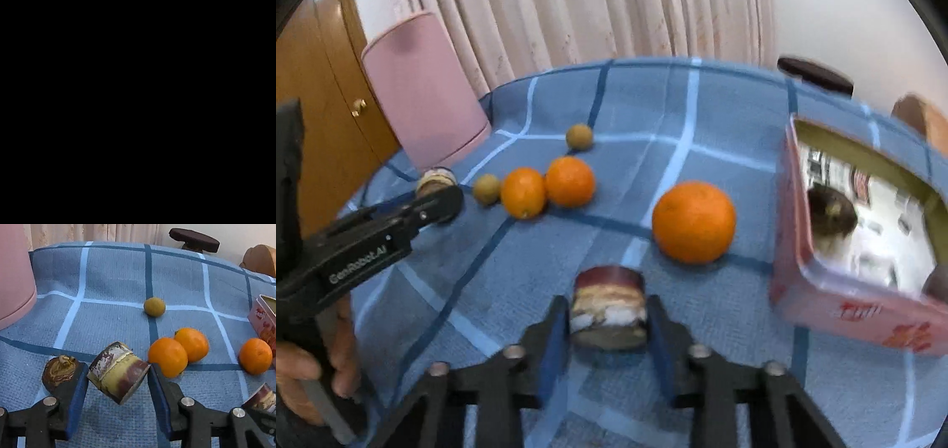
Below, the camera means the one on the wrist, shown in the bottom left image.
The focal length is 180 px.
closest between the dark stool seen at (194, 239) and the whole dark brown fruit seen at (60, 372)	The whole dark brown fruit.
straight-line distance the dark stool seen at (194, 239) to the whole dark brown fruit seen at (60, 372)	198.6 centimetres.
farther one between point (58, 435) and point (202, 270)	Point (202, 270).
depth to point (135, 302)	25.6 centimetres.
point (226, 343) to point (202, 270) straight line	14.0 centimetres.
camera-to-point (156, 259) distance	27.3 centimetres.
distance from camera to point (226, 343)	21.8 centimetres.
